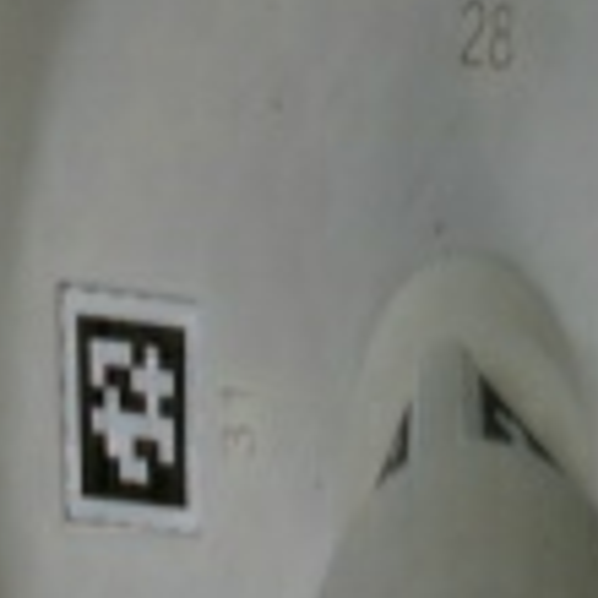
In camera coordinates, point (220, 453) has a depth of 16.5 centimetres.
Point (149, 589) sits 17.1 centimetres from the camera.
The image puts point (443, 138) at a depth of 15.0 centimetres.
The direct distance between point (19, 470) and point (220, 453) works out to 3.9 centimetres.
Between point (19, 470) and point (448, 62), the one that lies farther from the camera is point (19, 470).
Point (171, 443) has a depth from the camera of 16.7 centimetres.
Point (263, 46) has a depth from the camera of 15.4 centimetres.
